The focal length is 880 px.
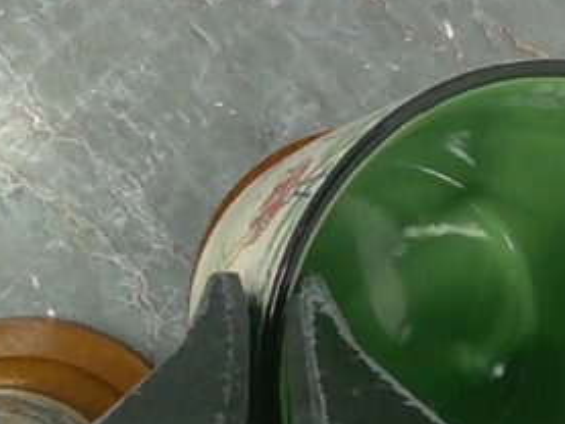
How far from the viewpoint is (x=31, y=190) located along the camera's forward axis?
26.8 cm

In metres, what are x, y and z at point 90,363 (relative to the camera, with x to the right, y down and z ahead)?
(-0.056, 0.044, 0.257)

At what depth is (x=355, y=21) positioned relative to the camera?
0.924 feet

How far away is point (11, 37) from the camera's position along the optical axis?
269 mm

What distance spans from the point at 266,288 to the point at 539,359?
90mm

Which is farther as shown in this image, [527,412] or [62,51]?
[62,51]

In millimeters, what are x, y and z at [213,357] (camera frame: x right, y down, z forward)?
(-8, 17, 103)

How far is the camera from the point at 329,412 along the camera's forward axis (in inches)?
3.44

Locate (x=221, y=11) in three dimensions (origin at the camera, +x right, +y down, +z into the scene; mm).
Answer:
(-19, -64, 277)

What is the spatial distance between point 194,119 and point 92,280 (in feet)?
0.192

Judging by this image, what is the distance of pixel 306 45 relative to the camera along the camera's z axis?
28.0cm

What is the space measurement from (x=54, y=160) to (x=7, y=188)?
0.054ft

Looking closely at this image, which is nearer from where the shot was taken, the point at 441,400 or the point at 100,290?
the point at 441,400

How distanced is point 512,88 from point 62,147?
16.4 cm

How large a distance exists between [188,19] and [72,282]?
0.292 ft

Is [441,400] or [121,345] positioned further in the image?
[121,345]

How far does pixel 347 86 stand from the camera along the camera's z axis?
28.1 centimetres

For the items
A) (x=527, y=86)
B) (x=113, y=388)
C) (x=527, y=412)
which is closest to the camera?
(x=527, y=86)

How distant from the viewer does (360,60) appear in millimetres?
281

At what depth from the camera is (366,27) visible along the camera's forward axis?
282 millimetres

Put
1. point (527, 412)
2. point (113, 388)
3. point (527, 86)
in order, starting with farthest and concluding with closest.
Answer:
1. point (113, 388)
2. point (527, 412)
3. point (527, 86)

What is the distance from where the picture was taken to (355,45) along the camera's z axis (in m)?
0.281
